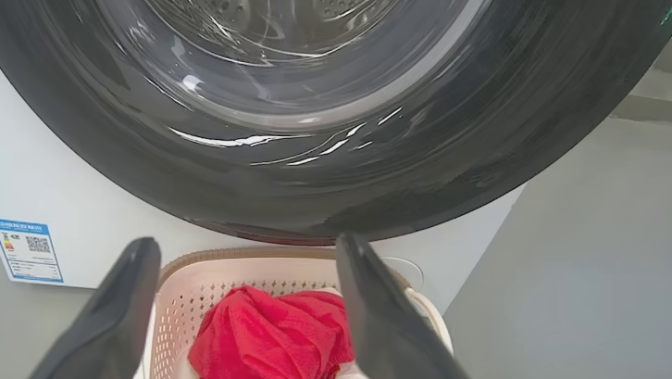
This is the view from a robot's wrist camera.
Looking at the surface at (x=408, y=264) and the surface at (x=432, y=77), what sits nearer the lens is the surface at (x=432, y=77).
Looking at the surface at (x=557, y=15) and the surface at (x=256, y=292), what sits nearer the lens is the surface at (x=557, y=15).
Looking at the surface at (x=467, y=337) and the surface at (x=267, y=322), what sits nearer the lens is the surface at (x=267, y=322).
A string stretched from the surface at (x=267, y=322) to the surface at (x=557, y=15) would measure 36.6cm.
